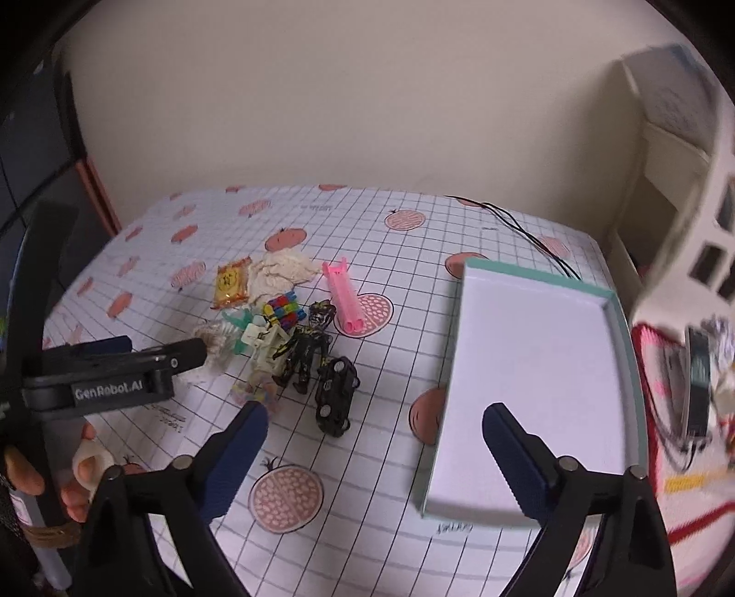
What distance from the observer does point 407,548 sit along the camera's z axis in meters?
0.17

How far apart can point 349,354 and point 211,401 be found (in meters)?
0.16

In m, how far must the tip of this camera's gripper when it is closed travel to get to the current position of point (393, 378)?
0.14

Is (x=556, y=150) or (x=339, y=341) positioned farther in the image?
(x=556, y=150)

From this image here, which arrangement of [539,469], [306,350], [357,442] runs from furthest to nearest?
1. [306,350]
2. [357,442]
3. [539,469]

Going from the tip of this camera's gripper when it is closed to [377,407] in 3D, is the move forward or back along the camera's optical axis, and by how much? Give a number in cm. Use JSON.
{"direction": "forward", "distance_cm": 11.5}

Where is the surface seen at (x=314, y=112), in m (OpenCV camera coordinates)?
(-0.122, -0.450, 0.470)

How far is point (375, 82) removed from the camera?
392 millimetres

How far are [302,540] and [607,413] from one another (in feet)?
1.03

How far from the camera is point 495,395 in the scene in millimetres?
239

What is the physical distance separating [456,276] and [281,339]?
223mm

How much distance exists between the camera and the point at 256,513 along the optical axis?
18.4cm

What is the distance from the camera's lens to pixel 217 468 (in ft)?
0.20

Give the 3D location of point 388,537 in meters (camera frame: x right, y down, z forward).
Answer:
(0.012, 0.165, 0.172)

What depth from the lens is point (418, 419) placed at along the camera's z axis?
0.771 ft

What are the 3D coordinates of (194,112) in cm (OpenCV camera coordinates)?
(-49.8, -59.0, 50.3)

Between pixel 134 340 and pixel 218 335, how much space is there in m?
0.19

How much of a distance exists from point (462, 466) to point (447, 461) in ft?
0.04

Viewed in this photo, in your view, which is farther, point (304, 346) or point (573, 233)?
point (573, 233)

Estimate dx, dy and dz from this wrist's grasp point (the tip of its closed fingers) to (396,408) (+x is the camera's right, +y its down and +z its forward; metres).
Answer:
(0.021, 0.039, 0.114)

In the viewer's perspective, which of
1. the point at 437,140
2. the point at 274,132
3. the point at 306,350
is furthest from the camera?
the point at 274,132

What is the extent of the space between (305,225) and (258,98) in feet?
1.27

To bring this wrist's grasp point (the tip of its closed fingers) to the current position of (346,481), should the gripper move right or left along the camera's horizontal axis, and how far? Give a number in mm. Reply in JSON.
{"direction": "left", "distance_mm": 22}

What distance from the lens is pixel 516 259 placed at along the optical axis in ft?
1.18

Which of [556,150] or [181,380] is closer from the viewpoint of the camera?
[181,380]

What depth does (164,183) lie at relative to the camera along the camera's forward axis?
0.73m

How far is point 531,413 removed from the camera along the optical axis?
22.3cm
